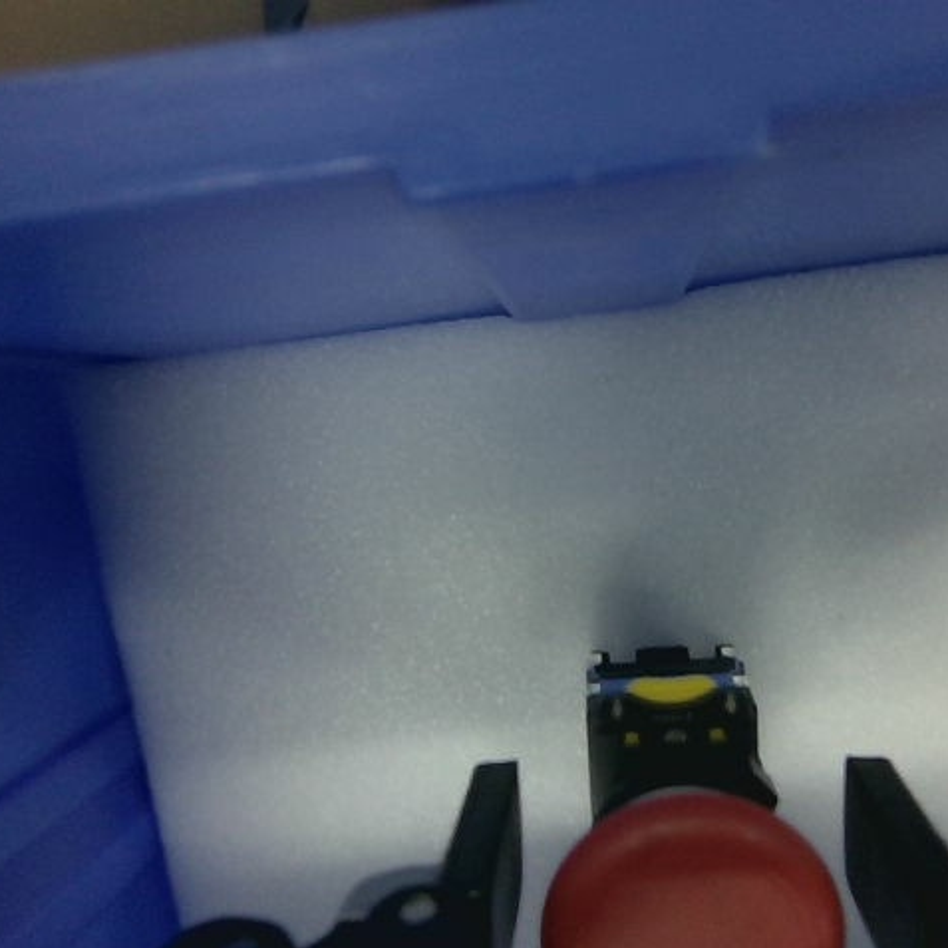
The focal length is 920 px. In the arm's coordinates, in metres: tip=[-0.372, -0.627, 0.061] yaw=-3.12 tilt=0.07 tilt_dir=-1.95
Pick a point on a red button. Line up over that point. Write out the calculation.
Red button: pixel (686, 883)
Where the gripper would land: (680, 809)
Offset right in the image ~ -0.004 m
Offset up in the image ~ 0.010 m (as if seen from straight overhead; perspective puts the point's pixel below the landing spot)
Image right, in the arm's axes = (cos(yaw), sin(yaw)) = (cos(-3.12), sin(-3.12)) = (-1.000, -0.022)
Image up, in the arm's axes = (-sin(yaw), cos(yaw)) = (0.022, -1.000)
Move = offset right * image right + offset up * image up = -0.004 * (-1.000, -0.022) + 0.010 * (0.022, -1.000) = (0.004, -0.010) m
Target = tip + move = (-0.372, -0.627) + (0.004, -0.010) = (-0.368, -0.637) m
Distance to move = sqrt(0.004**2 + (-0.010)**2) = 0.011 m
Lined up to begin with (within 0.02 m)? 0.011 < 0.02, so yes
